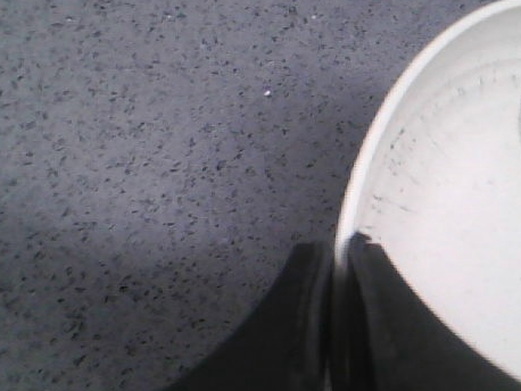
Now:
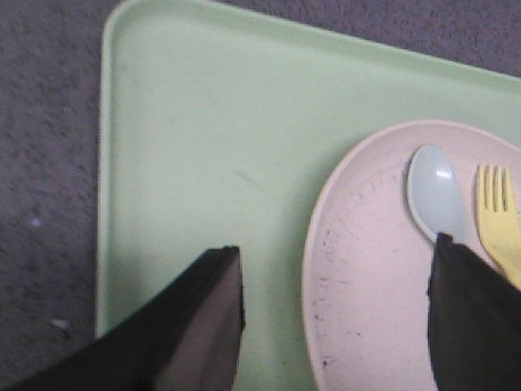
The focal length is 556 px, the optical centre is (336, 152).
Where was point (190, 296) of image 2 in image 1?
on the gripper
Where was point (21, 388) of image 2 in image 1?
on the gripper
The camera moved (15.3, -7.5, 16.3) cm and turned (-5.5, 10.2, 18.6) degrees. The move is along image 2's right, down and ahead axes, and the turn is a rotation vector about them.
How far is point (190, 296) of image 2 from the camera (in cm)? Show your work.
Match in image 1: it moves with the camera, so can't triangulate
Depth ≈ 9.4 cm
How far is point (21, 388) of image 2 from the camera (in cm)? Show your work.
Match in image 1: it moves with the camera, so can't triangulate
Depth ≈ 6.8 cm
